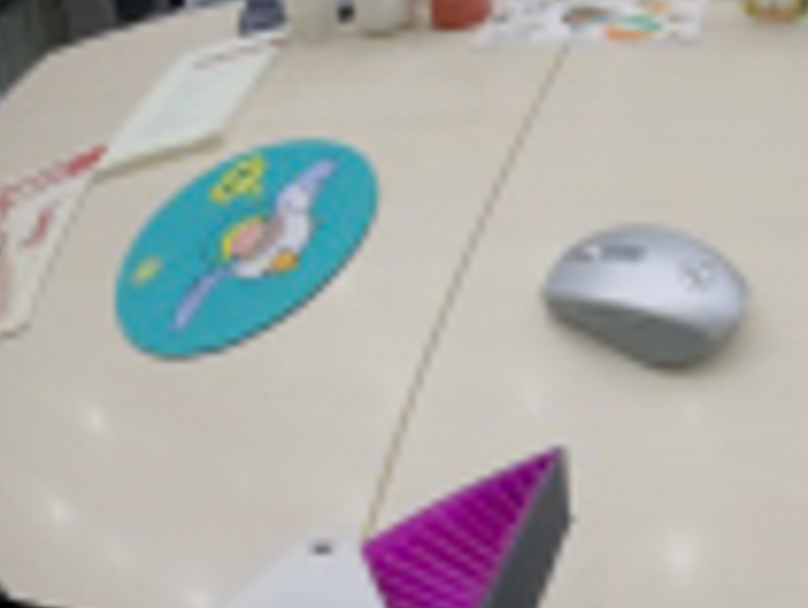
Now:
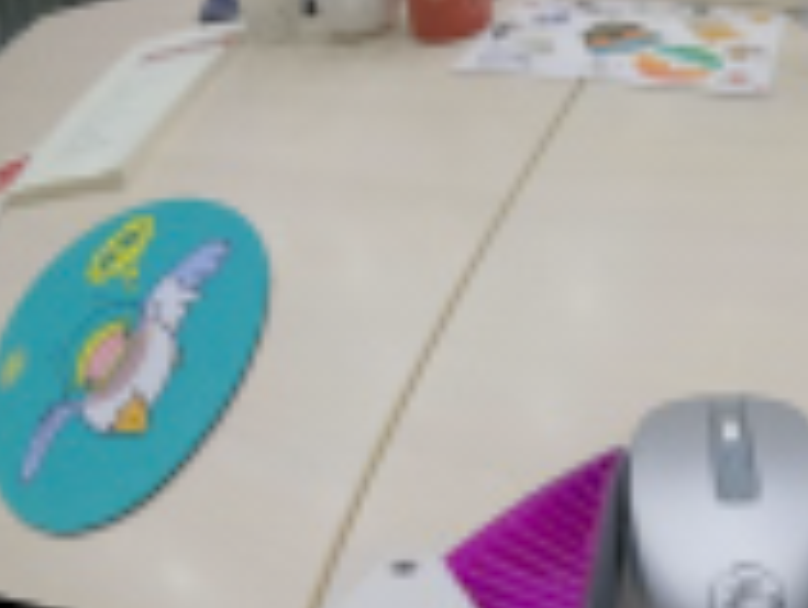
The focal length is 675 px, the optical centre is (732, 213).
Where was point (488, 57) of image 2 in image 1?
[496, 36]
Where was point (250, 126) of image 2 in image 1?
[321, 96]
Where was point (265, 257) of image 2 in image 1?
[368, 163]
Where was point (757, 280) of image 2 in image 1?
[692, 141]
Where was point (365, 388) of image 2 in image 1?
[458, 216]
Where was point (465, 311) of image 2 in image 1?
[515, 172]
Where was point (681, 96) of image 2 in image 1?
[637, 48]
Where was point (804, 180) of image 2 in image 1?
[721, 89]
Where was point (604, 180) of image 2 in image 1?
[591, 99]
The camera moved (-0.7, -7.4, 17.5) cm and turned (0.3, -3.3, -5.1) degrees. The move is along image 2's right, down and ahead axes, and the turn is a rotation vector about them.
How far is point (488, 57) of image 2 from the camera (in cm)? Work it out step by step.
Match in image 1: (496, 36)
Lens distortion: too large to triangulate
Depth: about 42.6 cm
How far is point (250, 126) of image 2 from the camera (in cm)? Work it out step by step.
Match in image 1: (321, 96)
Lens distortion: too large to triangulate
Depth: about 35.4 cm
